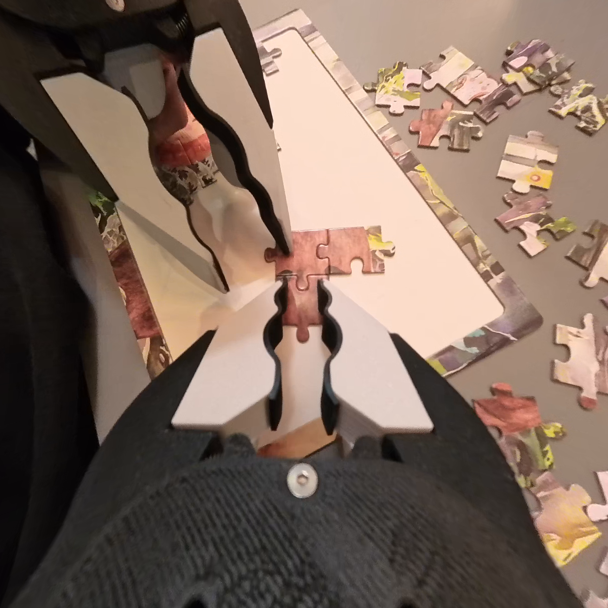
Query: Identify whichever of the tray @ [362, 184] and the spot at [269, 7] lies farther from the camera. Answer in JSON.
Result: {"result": "spot at [269, 7]"}
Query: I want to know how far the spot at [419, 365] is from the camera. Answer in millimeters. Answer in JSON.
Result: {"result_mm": 80}
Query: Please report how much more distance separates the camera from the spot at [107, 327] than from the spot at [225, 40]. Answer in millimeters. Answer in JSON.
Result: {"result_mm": 53}
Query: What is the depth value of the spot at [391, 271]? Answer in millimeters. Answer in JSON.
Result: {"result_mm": 157}
